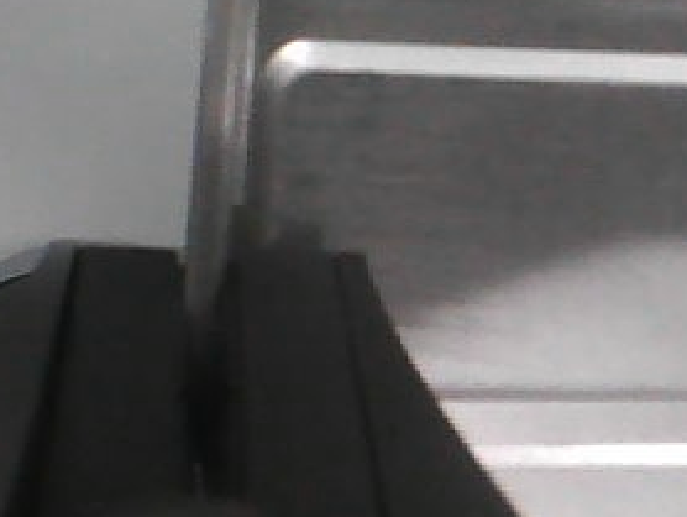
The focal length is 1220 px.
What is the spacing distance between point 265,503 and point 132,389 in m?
0.02

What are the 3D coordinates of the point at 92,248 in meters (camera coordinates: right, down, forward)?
(-0.024, -0.001, 0.114)

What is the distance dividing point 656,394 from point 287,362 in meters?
0.09

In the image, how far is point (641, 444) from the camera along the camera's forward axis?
16.9 centimetres

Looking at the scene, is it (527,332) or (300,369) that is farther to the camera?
(527,332)

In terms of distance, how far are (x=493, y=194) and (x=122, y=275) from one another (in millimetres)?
62

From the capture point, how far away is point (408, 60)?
0.15 m

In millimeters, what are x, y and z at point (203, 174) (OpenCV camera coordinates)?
(-14, -8, 126)

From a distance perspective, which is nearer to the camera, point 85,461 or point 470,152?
point 85,461

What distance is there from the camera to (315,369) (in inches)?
3.70

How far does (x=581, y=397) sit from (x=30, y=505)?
10.1 centimetres

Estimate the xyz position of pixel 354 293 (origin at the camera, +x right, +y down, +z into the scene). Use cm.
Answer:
(0.1, 0.3, 10.7)

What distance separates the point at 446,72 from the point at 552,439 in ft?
0.16

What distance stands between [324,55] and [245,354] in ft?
0.22

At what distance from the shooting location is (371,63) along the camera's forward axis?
14.8cm

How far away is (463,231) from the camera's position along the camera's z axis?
0.15 metres

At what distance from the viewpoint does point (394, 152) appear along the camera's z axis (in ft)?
0.49

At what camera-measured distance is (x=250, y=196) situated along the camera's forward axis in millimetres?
139

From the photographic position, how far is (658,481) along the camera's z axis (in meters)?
0.17

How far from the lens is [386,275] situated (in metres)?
0.15
